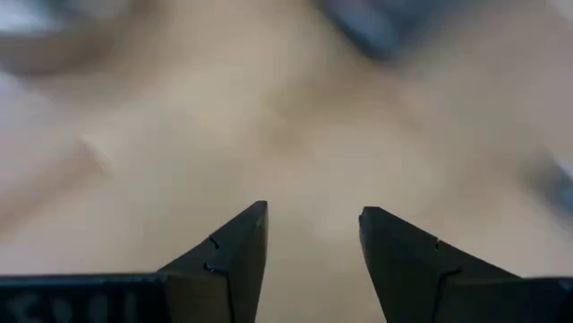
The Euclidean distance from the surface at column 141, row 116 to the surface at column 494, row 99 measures 9 inches.
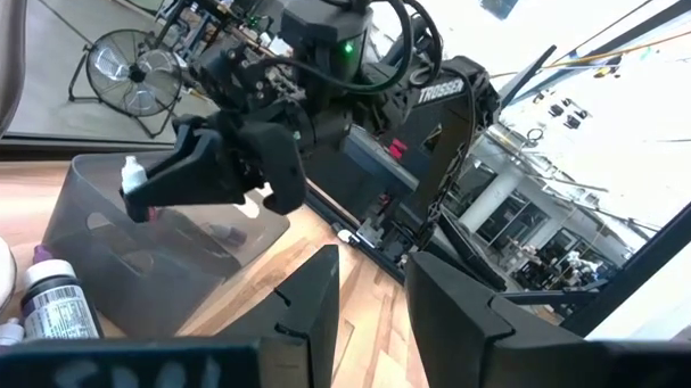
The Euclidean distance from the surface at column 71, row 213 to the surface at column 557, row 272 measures 161 inches.
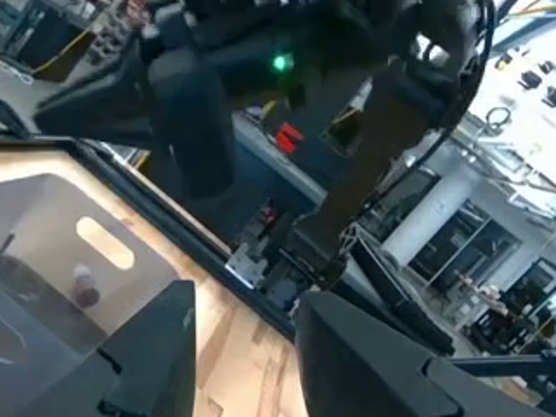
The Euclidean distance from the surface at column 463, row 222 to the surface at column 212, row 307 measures 139 inches.
